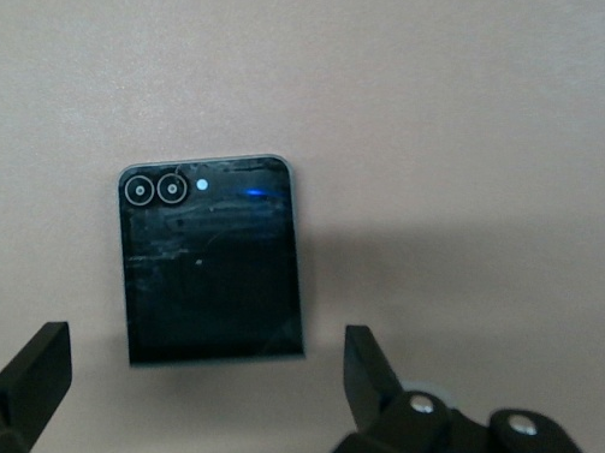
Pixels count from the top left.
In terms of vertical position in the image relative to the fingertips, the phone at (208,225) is further up.
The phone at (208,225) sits 0.193 m from the camera.
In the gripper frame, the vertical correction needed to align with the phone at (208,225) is 0.032 m up.
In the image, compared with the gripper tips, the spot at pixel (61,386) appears lower.
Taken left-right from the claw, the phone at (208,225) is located 0.003 m left.
